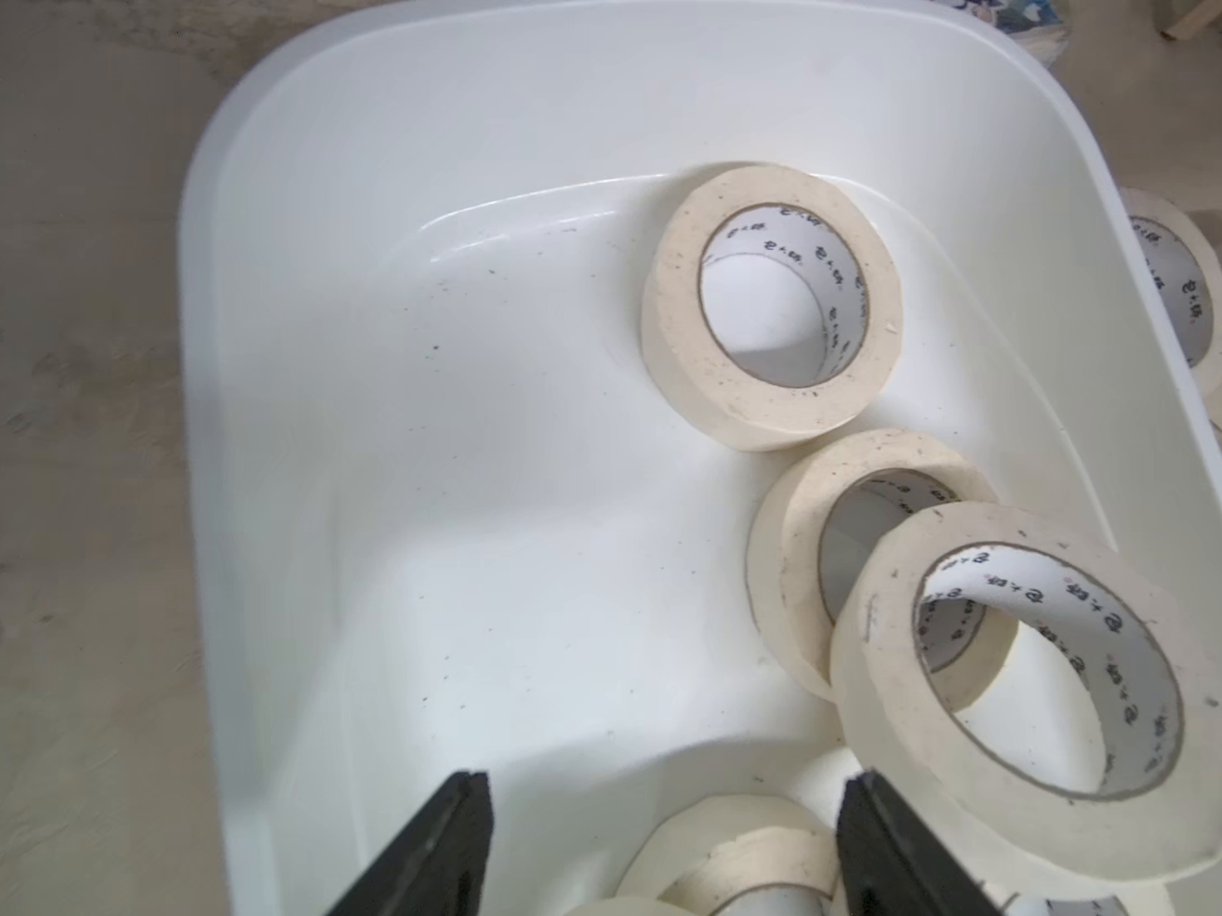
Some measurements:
the roll at [771, 213] how wide
Measure in cm. Answer: 11.0
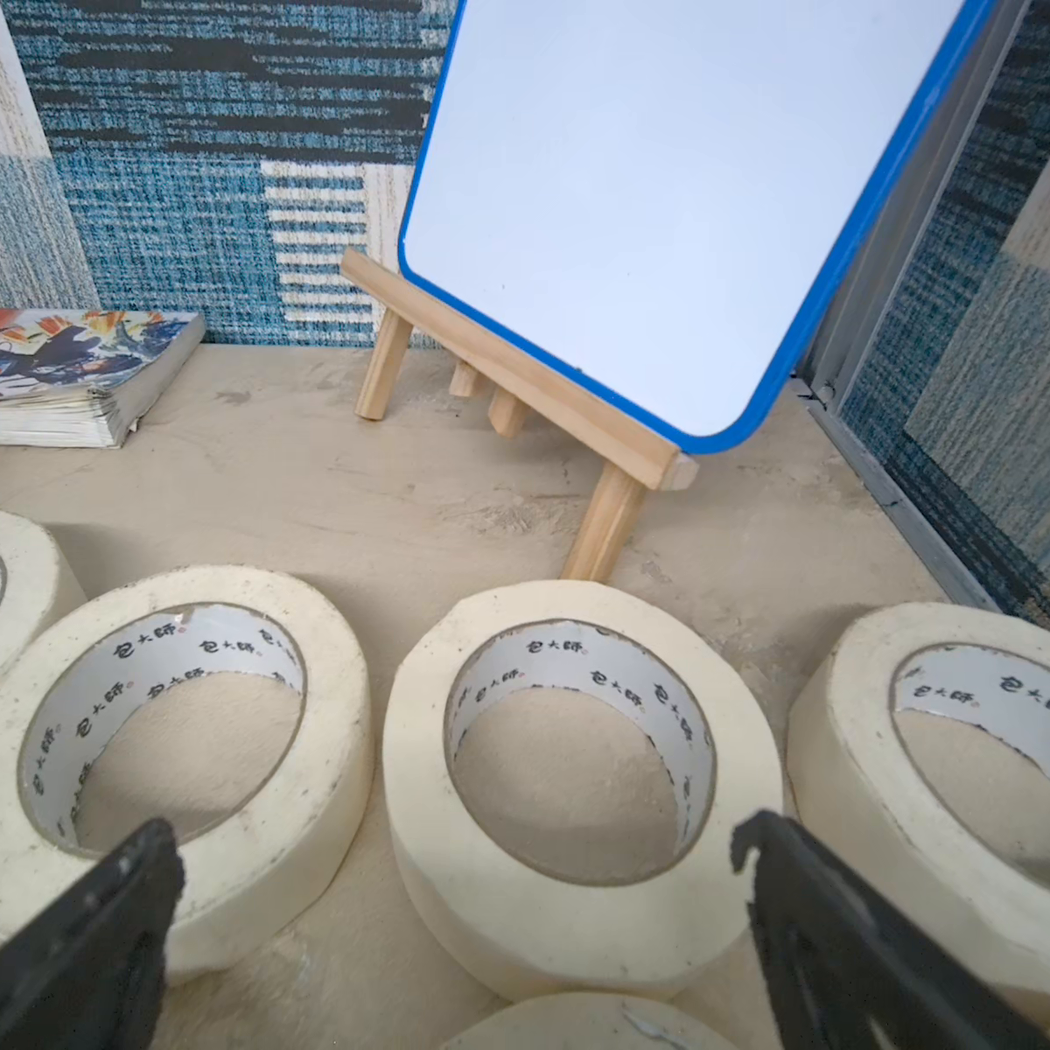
the removed roll at [544, 934] how wide
Measure in cm. Answer: 11.1
